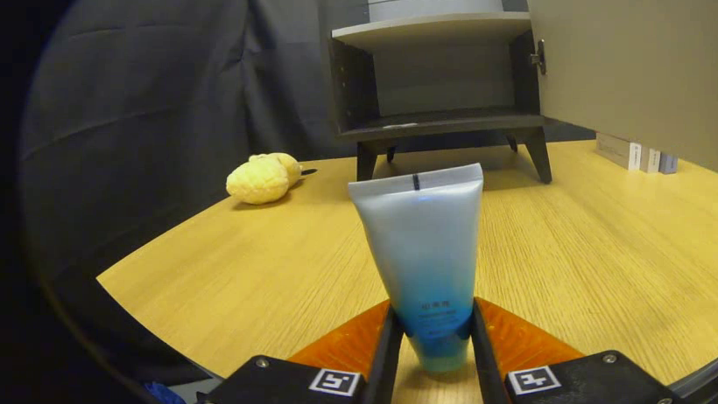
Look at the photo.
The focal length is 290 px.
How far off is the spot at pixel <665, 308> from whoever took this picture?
0.108 meters
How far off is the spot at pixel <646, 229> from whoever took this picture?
0.205 meters
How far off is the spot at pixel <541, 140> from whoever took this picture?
0.375 meters
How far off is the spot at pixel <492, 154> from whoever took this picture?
0.637 meters
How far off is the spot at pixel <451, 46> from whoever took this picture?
0.502 meters
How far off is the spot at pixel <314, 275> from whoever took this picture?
0.287 meters
